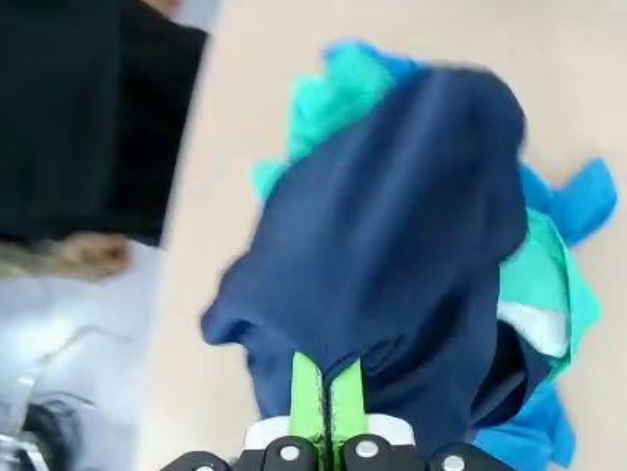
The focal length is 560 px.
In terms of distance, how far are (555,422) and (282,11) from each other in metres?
0.489

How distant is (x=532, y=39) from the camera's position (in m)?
0.470

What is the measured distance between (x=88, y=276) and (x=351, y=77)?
57.5cm

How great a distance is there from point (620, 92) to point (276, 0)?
1.166 ft

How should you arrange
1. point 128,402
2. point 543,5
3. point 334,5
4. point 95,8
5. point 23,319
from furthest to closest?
point 23,319
point 128,402
point 95,8
point 334,5
point 543,5

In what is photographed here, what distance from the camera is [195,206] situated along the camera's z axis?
589 mm

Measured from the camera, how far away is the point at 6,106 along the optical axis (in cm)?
52.5

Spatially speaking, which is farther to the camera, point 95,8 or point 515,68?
point 95,8

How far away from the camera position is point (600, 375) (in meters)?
0.468

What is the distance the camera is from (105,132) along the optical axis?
65.1cm

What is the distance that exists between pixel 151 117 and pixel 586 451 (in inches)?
26.69

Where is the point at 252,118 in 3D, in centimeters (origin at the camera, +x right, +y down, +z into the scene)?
(-6.4, -11.9, 56.2)

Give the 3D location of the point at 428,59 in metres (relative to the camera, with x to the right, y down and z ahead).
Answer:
(0.107, -0.168, 0.502)

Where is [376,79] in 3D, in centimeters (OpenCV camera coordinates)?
(4.4, -11.3, 39.0)

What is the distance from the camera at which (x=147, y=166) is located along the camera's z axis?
77.4 centimetres

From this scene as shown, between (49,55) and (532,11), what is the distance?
20.25 inches

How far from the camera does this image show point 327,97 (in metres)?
0.386

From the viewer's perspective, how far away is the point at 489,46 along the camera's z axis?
484 millimetres

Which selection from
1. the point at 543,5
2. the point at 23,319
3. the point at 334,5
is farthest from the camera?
the point at 23,319

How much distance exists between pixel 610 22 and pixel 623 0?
0.028 m

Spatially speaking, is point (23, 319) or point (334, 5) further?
point (23, 319)

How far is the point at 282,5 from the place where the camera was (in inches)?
21.42

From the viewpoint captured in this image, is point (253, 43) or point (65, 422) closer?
point (253, 43)
